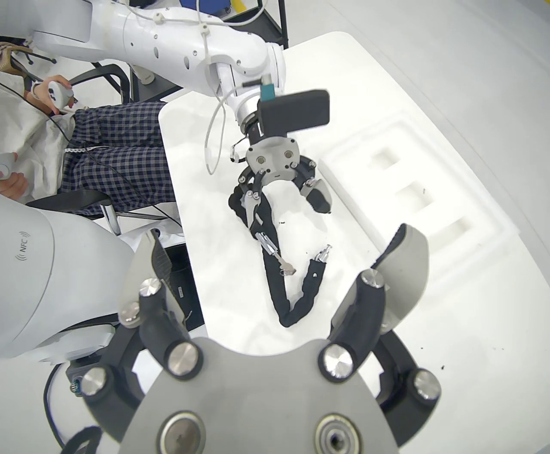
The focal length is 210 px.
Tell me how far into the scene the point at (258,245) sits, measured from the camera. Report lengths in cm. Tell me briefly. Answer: The point at (258,245) lies at roughly 42.0 centimeters from the camera.
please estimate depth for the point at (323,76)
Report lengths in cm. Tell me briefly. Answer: In this image, the depth of the point at (323,76) is roughly 52.0 centimeters.
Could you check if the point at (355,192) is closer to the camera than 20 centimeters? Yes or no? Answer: no
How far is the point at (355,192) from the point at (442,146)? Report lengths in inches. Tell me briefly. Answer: From the point at (355,192) to the point at (442,146) it is 8.6 inches.
